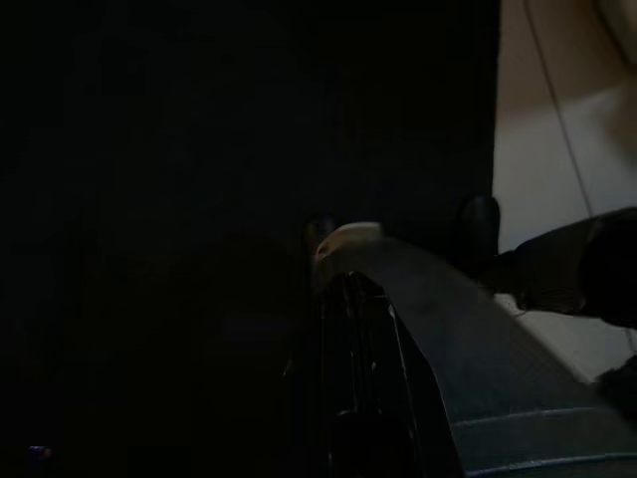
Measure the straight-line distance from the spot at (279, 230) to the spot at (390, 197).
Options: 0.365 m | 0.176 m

0.176 m

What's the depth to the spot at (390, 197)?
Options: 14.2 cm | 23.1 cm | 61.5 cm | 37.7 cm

61.5 cm

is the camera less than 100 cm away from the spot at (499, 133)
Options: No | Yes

Yes

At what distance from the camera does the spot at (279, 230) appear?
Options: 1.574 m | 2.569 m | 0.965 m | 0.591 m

0.591 m

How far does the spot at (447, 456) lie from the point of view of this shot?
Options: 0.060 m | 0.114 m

0.060 m

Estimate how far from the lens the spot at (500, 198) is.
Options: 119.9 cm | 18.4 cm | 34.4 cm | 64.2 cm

64.2 cm

